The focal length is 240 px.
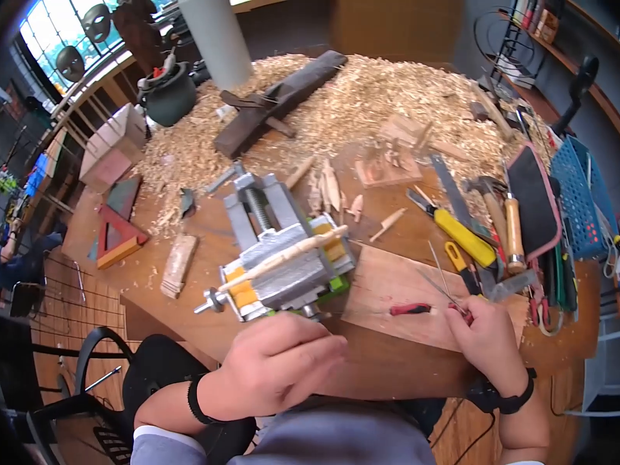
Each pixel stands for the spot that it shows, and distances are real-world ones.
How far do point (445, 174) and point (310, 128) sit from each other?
0.281 metres

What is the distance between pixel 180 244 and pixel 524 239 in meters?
0.619

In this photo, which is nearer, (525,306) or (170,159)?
(525,306)

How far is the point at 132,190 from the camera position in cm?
46.8

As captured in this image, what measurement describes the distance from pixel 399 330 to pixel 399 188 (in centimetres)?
23.7

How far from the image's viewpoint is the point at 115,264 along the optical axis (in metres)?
0.406

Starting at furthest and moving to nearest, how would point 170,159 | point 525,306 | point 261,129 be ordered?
point 170,159 → point 261,129 → point 525,306

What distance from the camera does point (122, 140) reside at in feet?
1.371

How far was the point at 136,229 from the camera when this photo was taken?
16.59 inches

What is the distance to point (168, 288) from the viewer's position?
364mm

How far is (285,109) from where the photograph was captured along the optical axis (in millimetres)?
467

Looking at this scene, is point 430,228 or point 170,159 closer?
point 430,228

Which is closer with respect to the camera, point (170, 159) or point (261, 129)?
point (261, 129)

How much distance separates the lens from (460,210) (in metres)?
0.356

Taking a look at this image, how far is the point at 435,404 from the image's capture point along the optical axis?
1.261 ft

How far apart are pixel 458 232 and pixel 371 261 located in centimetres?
15.5

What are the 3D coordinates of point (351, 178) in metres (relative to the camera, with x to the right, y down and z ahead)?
(0.073, -0.094, 0.405)

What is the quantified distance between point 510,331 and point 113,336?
3.396 feet

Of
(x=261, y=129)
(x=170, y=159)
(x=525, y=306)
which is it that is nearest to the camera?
(x=525, y=306)

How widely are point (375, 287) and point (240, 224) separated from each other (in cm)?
20.1

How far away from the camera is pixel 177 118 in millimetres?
502

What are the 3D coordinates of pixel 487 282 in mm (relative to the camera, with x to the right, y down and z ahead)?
(281, 79, 295)

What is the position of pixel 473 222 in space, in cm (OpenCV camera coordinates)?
(27.8, -1.6, 34.0)
